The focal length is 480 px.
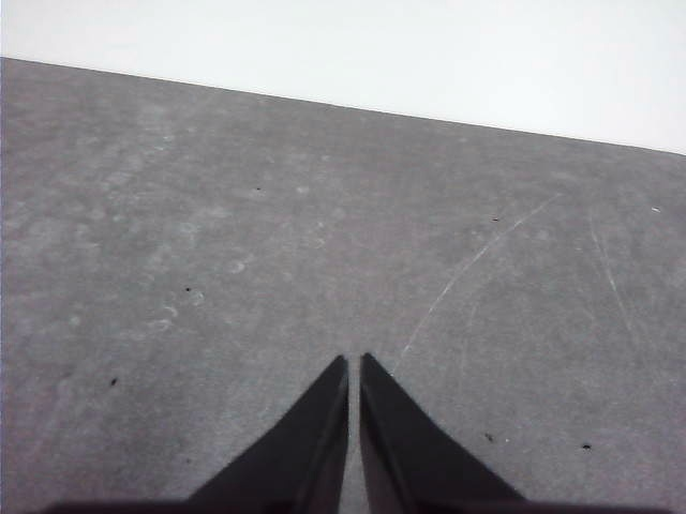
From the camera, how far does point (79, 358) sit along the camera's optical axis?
25.8cm

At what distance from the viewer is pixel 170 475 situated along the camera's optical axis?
0.697 feet

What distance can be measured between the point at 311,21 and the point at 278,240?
374 mm

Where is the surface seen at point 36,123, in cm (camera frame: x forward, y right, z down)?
(49.6, -32.2, -13.5)

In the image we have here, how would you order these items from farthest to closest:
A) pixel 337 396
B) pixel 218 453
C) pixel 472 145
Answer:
pixel 472 145 → pixel 218 453 → pixel 337 396

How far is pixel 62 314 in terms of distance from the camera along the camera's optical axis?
0.283m

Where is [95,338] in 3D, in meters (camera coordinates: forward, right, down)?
(0.270, -0.142, 0.047)

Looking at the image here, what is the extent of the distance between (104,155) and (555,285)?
0.416 metres

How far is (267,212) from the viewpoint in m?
0.411

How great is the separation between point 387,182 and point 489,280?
16.8 cm

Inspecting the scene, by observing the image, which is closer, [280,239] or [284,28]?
[280,239]

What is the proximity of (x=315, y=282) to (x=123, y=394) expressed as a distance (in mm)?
141

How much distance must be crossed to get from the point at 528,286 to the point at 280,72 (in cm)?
45.7

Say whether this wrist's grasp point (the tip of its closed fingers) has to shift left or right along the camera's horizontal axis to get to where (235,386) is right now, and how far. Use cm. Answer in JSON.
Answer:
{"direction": "left", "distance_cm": 6.3}

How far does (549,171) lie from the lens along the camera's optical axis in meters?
0.577

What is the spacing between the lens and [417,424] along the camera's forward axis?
0.282 ft

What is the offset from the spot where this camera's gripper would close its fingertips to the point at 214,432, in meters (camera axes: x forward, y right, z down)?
(0.110, -0.067, 0.055)

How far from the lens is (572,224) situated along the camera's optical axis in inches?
18.49

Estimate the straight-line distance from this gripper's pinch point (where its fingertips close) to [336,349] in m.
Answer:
0.168

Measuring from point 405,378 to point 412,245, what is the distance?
0.145m

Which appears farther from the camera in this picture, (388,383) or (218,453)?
(218,453)

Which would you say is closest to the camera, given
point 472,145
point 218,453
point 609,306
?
point 218,453

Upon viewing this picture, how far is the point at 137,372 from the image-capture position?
255mm

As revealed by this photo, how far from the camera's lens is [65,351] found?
260mm

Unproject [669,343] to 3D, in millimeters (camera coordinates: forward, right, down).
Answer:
(337, 221, 61)

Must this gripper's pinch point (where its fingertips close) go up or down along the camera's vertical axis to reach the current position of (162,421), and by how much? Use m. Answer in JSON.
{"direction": "down", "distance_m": 0.050}

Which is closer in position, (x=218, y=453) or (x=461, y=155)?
(x=218, y=453)
